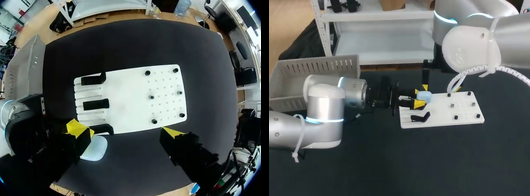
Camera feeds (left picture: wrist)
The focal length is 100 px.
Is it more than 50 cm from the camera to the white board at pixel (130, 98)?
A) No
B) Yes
A
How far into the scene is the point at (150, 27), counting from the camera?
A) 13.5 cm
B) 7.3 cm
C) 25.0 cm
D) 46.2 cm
C
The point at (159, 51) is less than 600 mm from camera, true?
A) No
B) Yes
B
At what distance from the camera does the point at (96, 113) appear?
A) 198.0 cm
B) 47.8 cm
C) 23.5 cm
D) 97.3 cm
C
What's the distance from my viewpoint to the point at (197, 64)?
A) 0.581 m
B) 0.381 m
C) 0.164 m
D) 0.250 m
D
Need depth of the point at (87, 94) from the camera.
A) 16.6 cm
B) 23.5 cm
B
